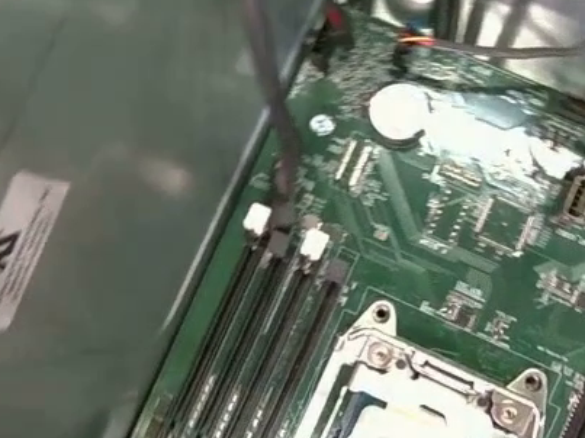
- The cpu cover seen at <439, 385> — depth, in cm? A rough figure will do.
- From where the picture was taken, the cpu cover seen at <439, 385> is about 18 centimeters away.
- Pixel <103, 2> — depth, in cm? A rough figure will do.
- From where the picture was taken, pixel <103, 2> is about 10 centimeters away.
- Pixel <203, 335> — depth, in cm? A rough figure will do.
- From where the picture was taken, pixel <203, 335> is about 20 centimeters away.
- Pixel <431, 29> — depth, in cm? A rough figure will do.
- From where the picture was taken, pixel <431, 29> is about 22 centimeters away.
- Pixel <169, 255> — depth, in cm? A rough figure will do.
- From where the picture was taken, pixel <169, 255> is about 18 centimeters away.
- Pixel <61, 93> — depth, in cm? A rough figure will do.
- From where the picture was taken, pixel <61, 93> is about 10 centimeters away.
